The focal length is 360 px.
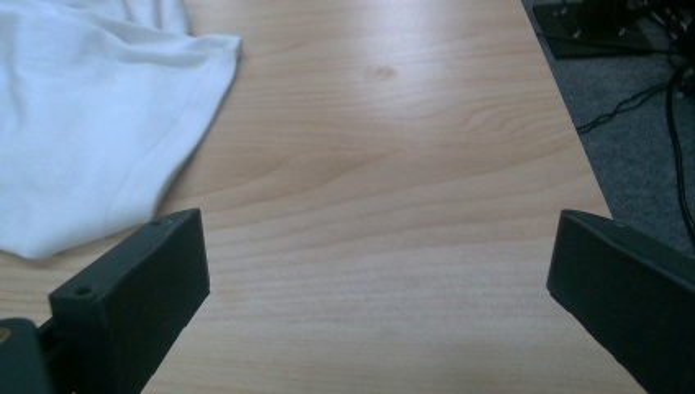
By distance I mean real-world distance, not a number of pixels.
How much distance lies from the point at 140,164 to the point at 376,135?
120 millimetres

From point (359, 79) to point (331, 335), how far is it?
0.481 feet

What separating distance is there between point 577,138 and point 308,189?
0.138 metres

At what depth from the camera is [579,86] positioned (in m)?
1.158

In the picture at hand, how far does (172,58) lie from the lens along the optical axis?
22.4 cm

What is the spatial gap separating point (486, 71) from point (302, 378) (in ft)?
0.620

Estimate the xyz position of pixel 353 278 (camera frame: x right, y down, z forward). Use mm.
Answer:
(3, 34, 149)

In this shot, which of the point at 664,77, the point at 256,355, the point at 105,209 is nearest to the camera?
the point at 256,355

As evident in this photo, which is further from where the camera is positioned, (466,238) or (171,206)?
(171,206)

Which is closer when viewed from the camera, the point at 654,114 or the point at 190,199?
the point at 190,199

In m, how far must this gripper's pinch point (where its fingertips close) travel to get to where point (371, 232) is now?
0.048

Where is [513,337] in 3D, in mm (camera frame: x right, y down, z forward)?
(62, 53, 132)

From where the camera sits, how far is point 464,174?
0.172m

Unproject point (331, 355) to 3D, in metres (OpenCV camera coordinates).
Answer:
(-0.006, 0.060, 0.134)

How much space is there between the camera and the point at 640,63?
3.879ft

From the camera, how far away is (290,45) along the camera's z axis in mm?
239

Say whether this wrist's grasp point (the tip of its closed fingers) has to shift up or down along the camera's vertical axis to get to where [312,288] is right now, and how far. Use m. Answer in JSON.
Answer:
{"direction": "down", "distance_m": 0.031}

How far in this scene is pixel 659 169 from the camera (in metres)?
0.969

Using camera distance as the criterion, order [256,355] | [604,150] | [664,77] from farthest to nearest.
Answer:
[664,77], [604,150], [256,355]

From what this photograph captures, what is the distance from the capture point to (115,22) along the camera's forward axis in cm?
22.1

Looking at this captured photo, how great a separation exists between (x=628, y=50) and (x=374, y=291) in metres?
1.493

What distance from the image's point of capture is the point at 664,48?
46.19 inches

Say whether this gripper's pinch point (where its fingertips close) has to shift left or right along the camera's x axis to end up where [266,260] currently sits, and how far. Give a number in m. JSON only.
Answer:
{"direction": "left", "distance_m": 0.044}

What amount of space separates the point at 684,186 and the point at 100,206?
4.162 feet

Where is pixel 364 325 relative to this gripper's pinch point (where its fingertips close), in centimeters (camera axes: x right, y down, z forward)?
(-0.2, 4.4, 2.6)

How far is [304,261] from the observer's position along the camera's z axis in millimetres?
155
